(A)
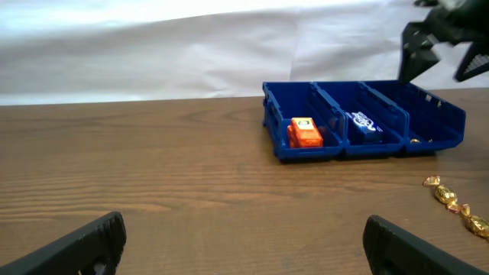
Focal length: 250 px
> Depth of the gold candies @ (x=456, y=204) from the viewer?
around 12.5 in
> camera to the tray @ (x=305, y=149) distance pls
around 14.8 in
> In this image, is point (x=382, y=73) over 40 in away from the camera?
no
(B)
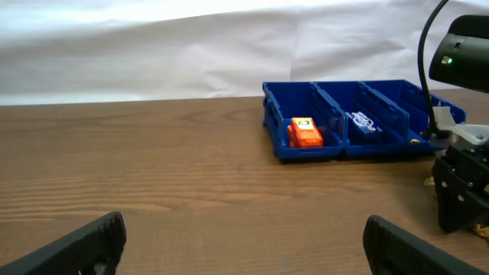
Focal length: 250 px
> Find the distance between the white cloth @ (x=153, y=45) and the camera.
around 20.9 in
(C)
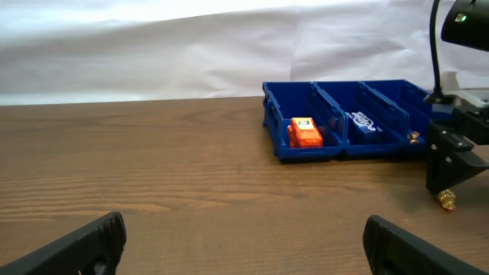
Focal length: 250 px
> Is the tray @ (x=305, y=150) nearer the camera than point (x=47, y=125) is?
yes
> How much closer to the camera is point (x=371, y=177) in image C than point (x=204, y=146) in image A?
2.5 in
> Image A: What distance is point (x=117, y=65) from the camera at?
around 21.5 in
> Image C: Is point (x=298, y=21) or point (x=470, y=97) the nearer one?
point (x=470, y=97)
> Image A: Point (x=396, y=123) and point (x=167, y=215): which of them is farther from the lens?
point (x=396, y=123)
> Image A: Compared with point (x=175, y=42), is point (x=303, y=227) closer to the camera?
yes
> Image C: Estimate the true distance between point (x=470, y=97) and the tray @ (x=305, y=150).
around 7.9 in
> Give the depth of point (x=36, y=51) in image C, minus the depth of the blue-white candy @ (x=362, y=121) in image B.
3.8 in
